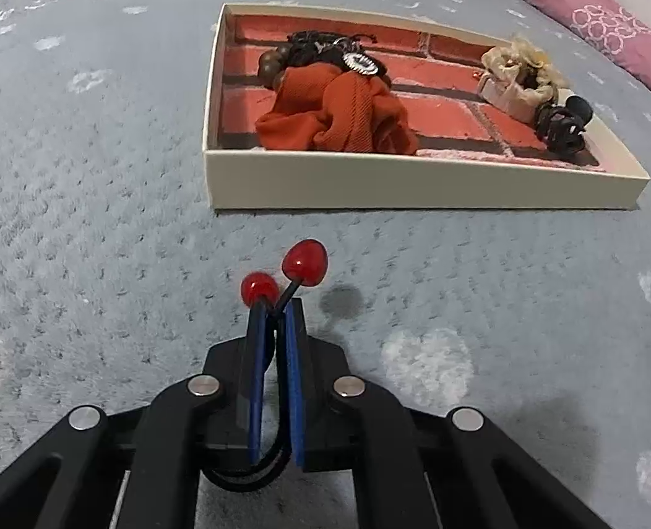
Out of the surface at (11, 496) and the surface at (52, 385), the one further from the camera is the surface at (52, 385).
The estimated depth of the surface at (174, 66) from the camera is 260 mm.
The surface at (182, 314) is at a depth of 141 mm.
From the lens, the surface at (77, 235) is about 150 mm away.
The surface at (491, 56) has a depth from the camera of 269 mm.
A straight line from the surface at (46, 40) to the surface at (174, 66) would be 196 mm long.
